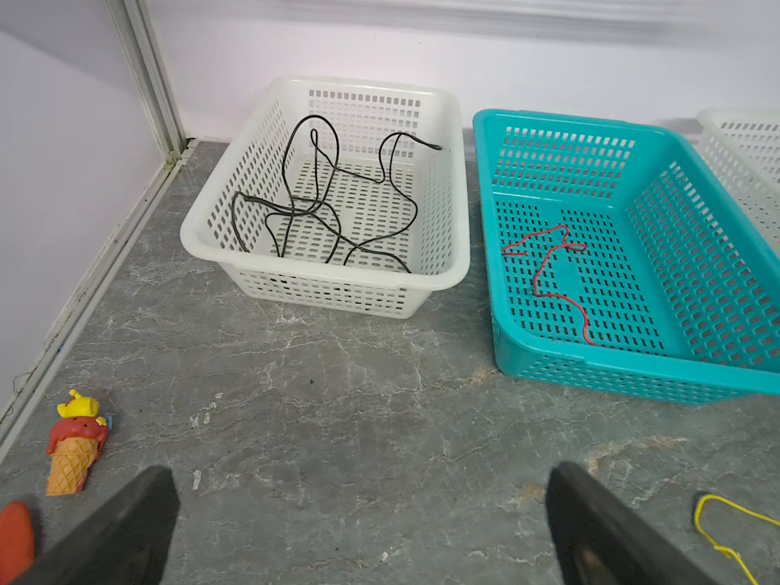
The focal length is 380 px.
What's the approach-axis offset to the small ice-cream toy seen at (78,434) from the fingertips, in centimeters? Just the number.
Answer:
15.7
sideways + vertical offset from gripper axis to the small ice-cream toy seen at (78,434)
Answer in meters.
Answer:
left by 0.216, down by 0.154
